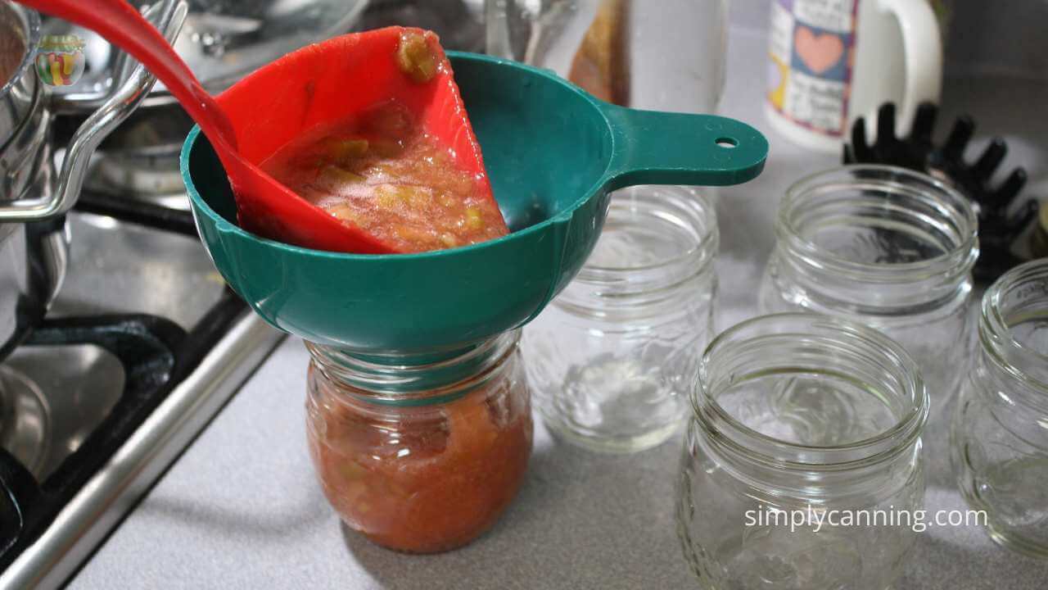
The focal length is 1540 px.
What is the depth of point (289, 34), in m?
0.749
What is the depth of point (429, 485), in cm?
53.3
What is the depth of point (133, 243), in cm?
71.1
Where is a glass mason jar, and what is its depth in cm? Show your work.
Location: (629, 324)
Edges: (580, 443), (684, 191)
Size in the image = √((684 - 580)² + (443 - 191)²) = 273 px
Actual size ≈ 10.9 cm
Depth = focal length × actual size / size in the image = 1540 × 10.9 / 273 = 61.5 cm
